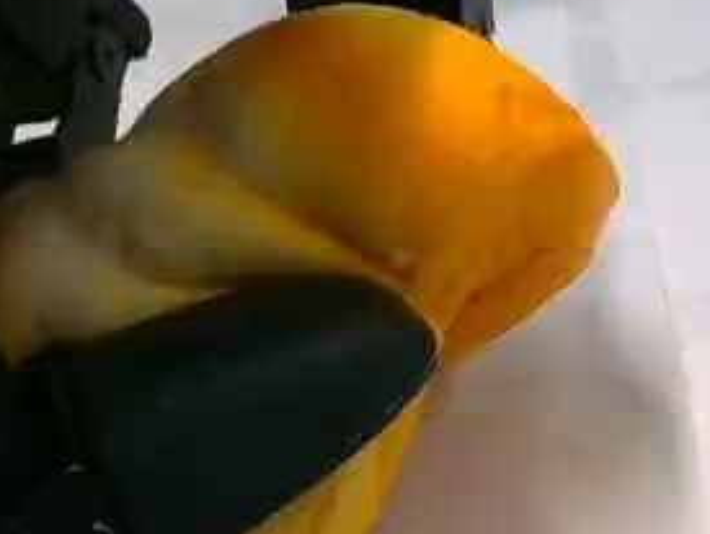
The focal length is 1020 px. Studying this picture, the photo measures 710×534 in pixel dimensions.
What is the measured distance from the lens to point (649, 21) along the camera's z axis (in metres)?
0.281

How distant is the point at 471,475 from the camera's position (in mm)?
144

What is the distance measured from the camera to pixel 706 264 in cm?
17.5

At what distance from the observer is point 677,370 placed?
0.500 feet

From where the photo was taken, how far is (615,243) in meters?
0.186

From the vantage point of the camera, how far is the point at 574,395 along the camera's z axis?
153 millimetres

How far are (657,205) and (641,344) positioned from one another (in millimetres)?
46

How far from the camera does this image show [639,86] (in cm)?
24.5

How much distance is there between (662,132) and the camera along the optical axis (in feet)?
0.726

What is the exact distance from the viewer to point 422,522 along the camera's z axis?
5.43 inches

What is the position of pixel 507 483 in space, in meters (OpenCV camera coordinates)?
(0.020, 0.029, 0.141)

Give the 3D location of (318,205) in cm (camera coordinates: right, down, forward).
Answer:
(-0.4, -0.7, 10.9)

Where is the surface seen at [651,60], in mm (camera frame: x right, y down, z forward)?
(75, -53, 256)
